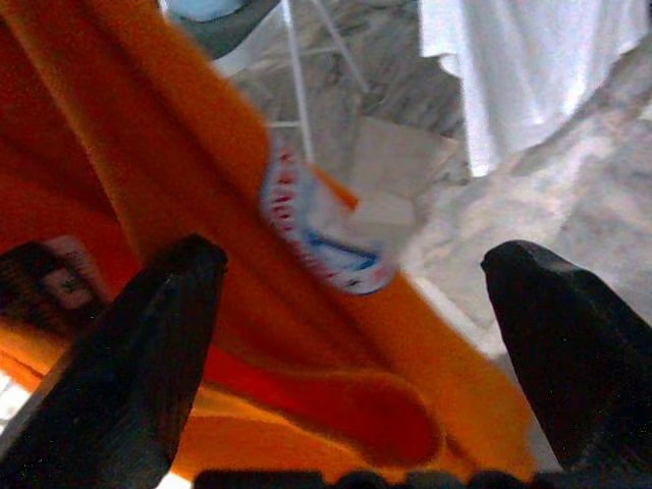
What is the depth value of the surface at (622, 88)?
Maybe 34.3 inches.
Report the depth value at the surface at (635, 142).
I'd estimate 31.4 inches.
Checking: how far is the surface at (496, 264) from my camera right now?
3.9 inches.
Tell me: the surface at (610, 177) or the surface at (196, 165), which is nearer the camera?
The surface at (196, 165), by the look of it.
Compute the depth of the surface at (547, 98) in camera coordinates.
30.3 inches from the camera.
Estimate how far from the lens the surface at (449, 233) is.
33.3 inches.
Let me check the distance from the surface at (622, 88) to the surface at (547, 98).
Straight line: 9.6 inches.
